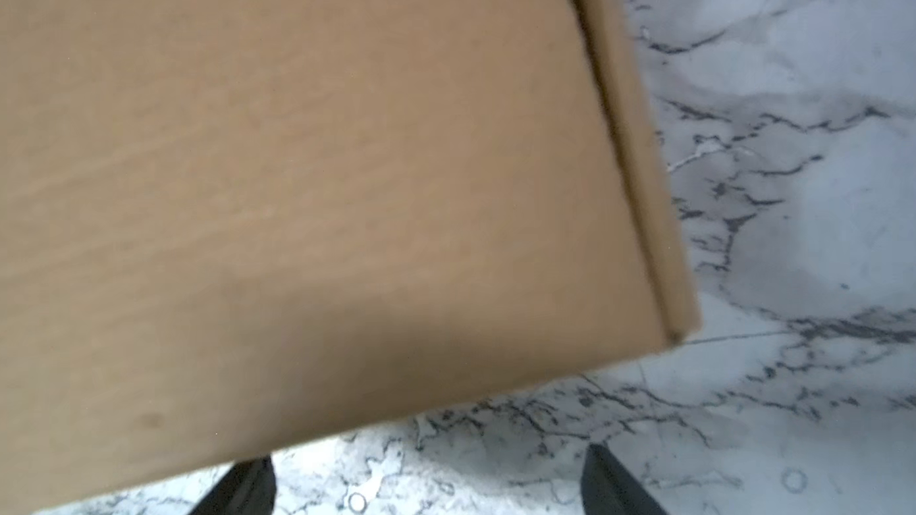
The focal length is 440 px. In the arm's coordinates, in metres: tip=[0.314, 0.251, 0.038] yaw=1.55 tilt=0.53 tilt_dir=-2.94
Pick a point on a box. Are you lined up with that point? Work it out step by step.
Box: pixel (228, 149)
Where the gripper would land: (449, 428)
Gap right in the picture ≈ -0.029 m
Gap up in the picture ≈ 0.060 m
Picture right, in the arm's axes = (cos(yaw), sin(yaw)) = (cos(1.55), sin(1.55)) = (0.021, 1.000)
Picture up, in the arm's axes = (-sin(yaw), cos(yaw)) = (-1.000, 0.021)
Move = gap right * picture right + gap up * picture up = -0.029 * (0.021, 1.000) + 0.060 * (-1.000, 0.021) = (-0.061, -0.028) m
New position = tip + move = (0.314, 0.251) + (-0.061, -0.028) = (0.253, 0.223) m
Length of the move = sqrt((-0.061)^2 + (-0.028)^2) = 0.067 m
Lined up (within 0.02 m)? 0.067 >= 0.02, so no
